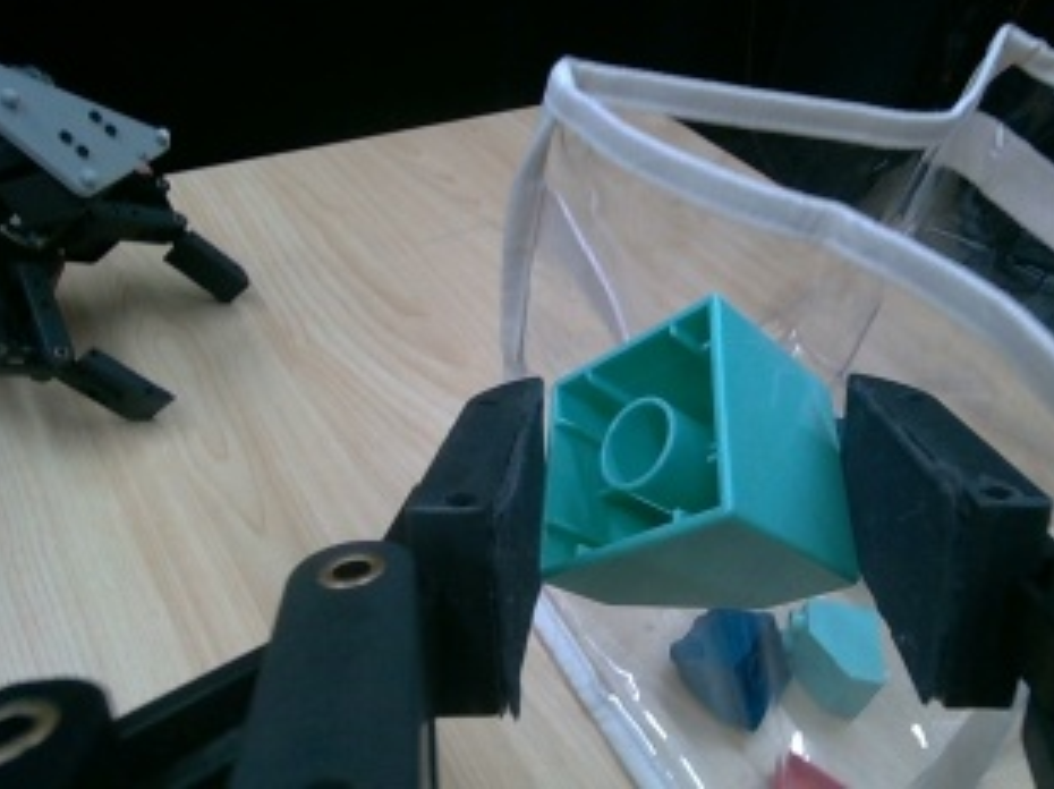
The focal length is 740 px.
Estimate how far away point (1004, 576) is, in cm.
7.2
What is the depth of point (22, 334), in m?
0.310
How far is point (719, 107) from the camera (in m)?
0.218
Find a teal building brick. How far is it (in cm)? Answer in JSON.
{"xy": [698, 467], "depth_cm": 9.7}
